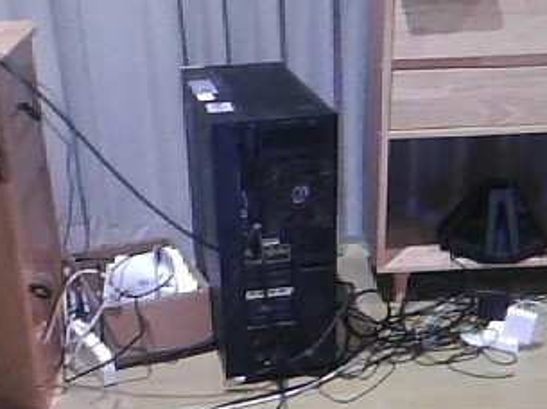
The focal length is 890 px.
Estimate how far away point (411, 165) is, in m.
2.474
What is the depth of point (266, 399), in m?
1.899
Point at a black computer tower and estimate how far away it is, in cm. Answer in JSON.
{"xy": [259, 130], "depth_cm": 169.0}
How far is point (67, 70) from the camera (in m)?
2.299
